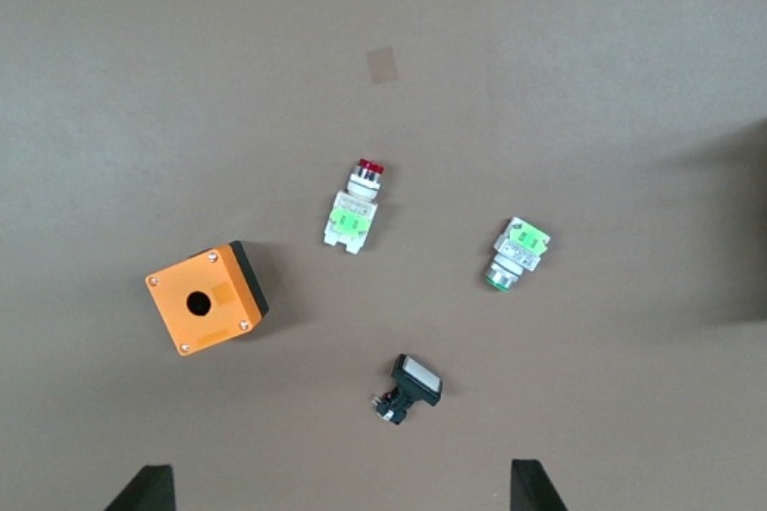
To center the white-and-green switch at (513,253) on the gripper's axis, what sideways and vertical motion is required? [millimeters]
right 126 mm, then up 38 mm
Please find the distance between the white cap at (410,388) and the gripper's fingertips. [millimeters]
about 368 mm
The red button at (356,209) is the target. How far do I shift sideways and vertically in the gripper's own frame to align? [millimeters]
left 13 mm, then up 77 mm
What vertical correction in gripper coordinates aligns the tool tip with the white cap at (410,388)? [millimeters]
down 87 mm
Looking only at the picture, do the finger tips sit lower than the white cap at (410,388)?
yes
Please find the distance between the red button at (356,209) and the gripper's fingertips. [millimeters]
about 357 mm
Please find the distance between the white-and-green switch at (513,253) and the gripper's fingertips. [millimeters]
about 370 mm
